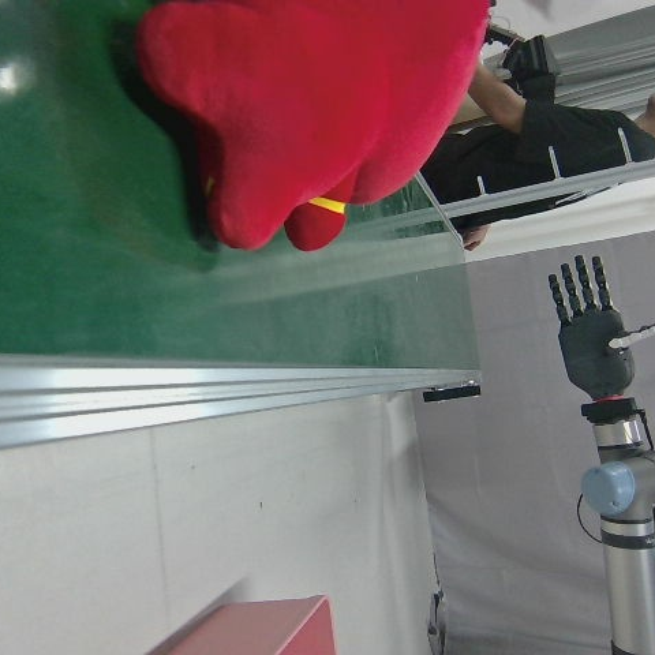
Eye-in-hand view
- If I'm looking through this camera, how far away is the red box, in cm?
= 52.1
